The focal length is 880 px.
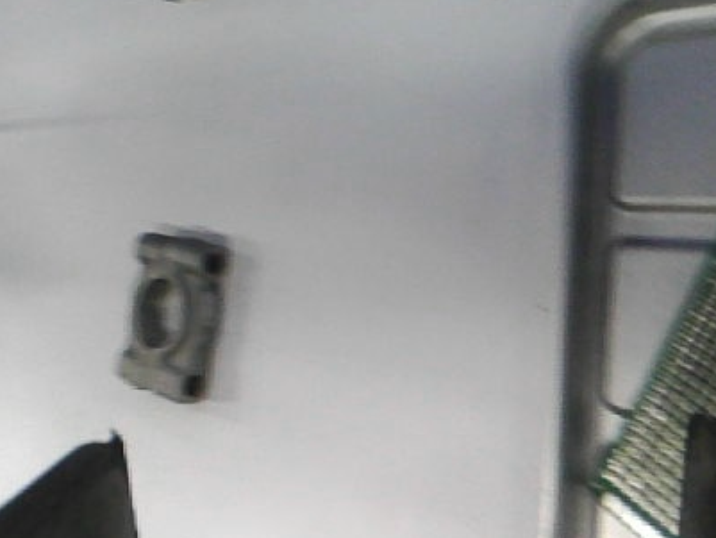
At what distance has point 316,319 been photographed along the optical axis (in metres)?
0.26

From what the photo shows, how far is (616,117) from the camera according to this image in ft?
0.64

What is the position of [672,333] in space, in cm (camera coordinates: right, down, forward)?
(6.6, 1.3, 18.3)

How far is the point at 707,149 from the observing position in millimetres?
181

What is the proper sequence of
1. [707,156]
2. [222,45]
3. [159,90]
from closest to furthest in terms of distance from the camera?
[707,156] < [222,45] < [159,90]

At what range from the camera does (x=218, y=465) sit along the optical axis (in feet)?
0.94

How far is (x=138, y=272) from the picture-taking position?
32.6cm

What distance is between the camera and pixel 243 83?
29.2 cm

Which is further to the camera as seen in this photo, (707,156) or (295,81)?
(295,81)

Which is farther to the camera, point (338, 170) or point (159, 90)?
point (159, 90)

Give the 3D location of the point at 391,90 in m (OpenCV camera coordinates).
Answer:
(0.010, -0.050, 0.247)

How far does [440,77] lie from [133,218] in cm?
14.7

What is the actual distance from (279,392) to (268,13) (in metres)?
0.12

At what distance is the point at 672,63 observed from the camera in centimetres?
18.8

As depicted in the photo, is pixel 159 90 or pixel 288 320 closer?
pixel 288 320

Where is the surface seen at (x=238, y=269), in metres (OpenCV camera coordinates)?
(-0.039, 0.000, 0.287)

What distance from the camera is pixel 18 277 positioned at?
1.275 feet

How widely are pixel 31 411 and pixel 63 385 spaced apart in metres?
0.03

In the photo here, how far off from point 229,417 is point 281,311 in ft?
0.13

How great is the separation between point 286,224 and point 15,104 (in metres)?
0.20

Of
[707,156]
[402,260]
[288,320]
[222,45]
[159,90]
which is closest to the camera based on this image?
[707,156]

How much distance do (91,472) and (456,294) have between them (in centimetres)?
13.6

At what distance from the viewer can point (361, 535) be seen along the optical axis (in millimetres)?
242
